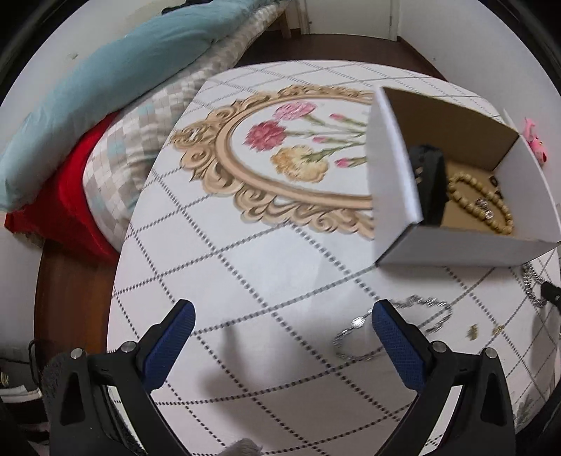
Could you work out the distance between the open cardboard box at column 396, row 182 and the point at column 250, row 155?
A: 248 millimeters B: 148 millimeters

B

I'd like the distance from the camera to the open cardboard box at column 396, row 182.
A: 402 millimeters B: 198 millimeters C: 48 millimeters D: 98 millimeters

D

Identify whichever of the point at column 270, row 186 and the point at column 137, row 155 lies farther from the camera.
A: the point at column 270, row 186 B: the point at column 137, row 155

B

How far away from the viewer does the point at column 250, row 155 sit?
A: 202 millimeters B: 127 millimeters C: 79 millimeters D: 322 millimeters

A

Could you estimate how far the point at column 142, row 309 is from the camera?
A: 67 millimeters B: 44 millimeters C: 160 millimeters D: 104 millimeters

C

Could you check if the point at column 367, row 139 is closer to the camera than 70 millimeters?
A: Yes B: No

B

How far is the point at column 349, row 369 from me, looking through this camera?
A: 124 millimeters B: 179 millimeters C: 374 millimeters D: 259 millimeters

A

